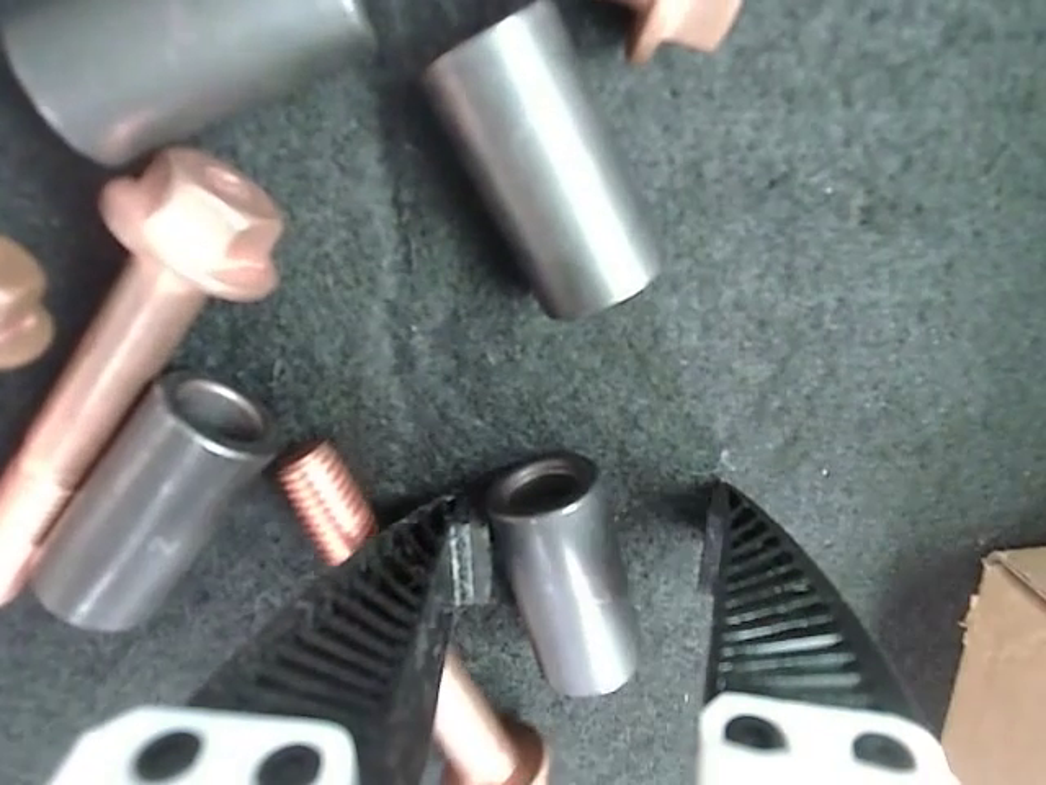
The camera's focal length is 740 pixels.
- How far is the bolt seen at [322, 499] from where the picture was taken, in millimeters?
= 118
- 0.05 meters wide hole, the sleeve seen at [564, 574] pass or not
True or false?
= True.
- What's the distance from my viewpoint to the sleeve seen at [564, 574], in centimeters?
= 12.5
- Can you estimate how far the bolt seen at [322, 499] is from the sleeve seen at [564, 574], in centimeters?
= 4.2
